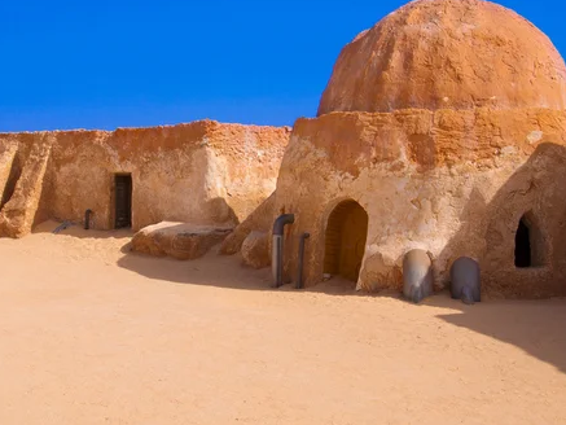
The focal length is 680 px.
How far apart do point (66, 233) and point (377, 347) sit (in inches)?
407

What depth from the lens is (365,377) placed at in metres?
6.02

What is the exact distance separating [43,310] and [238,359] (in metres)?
3.44

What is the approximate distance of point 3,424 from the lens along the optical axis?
15.5 ft

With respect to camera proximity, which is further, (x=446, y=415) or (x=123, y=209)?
(x=123, y=209)

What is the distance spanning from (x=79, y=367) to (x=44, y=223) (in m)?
10.8

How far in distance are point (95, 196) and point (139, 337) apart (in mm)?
9022

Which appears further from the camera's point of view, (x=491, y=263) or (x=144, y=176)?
(x=144, y=176)

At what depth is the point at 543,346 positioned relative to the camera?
6953 millimetres

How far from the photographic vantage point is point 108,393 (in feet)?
17.9

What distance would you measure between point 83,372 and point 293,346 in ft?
7.02

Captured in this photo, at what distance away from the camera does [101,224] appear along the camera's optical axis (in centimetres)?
1553

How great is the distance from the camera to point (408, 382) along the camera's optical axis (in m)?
5.90

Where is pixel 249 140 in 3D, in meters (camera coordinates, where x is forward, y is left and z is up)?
(14.91, 0.74, 1.57)

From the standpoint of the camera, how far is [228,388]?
5.68 meters

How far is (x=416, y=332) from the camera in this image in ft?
24.5

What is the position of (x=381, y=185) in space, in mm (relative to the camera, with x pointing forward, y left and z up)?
(9477, -1349, 363)

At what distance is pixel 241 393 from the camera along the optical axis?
5551mm

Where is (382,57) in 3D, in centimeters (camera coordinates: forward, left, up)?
(1043, -150, 233)

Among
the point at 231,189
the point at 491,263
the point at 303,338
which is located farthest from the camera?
the point at 231,189

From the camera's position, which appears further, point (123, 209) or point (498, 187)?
point (123, 209)

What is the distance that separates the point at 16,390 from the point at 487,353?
14.3ft

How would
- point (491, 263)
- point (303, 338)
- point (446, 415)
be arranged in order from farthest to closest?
1. point (491, 263)
2. point (303, 338)
3. point (446, 415)
